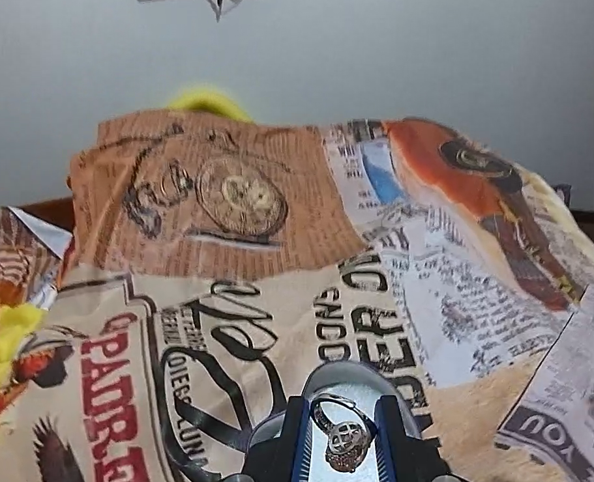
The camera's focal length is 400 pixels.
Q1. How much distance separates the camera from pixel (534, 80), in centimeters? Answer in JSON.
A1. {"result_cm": 137}

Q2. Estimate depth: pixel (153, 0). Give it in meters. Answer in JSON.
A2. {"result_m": 1.04}

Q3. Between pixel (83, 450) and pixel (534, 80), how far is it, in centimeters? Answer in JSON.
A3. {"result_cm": 181}

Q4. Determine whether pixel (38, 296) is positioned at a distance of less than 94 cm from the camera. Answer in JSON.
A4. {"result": true}

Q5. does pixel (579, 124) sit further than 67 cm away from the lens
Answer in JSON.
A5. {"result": true}

